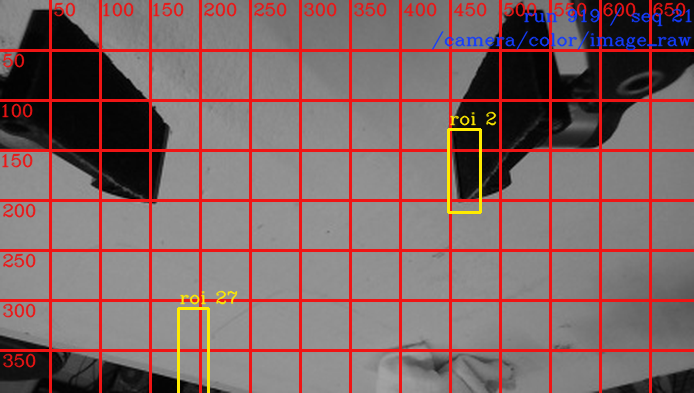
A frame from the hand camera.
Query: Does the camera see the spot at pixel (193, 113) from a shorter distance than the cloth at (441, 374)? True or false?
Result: true
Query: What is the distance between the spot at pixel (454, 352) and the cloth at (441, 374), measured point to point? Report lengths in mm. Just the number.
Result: 27
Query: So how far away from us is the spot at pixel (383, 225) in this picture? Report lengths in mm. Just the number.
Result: 231
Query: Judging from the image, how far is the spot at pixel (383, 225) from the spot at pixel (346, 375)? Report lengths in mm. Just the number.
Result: 276
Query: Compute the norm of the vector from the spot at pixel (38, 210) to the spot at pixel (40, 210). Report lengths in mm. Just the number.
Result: 1
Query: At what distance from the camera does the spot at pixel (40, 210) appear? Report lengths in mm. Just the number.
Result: 216
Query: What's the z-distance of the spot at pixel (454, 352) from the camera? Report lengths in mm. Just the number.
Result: 381
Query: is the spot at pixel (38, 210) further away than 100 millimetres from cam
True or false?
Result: true
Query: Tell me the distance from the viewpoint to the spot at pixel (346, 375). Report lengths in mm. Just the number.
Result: 424
